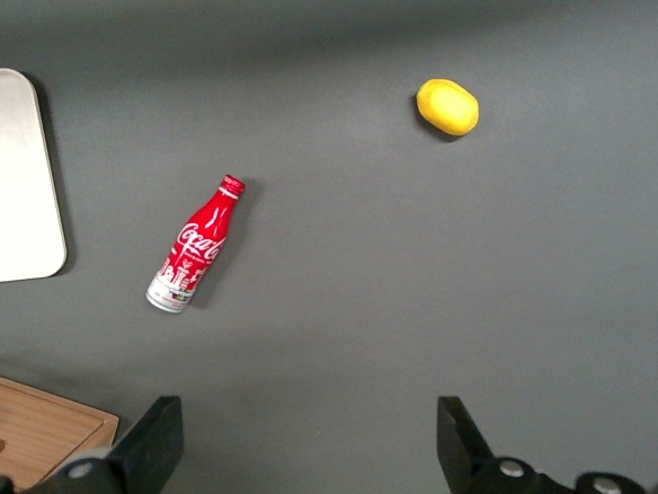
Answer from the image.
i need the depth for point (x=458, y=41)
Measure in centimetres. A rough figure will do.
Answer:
Point (x=458, y=41) sits about 56 cm away.
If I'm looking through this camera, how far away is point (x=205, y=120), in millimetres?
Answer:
That's 569 mm.
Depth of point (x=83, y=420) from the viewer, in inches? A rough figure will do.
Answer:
I'd say 23 in.
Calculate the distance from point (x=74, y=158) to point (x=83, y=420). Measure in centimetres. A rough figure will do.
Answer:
Estimated: 35 cm.
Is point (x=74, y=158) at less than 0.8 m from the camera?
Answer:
Yes
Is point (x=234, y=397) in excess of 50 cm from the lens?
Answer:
Yes
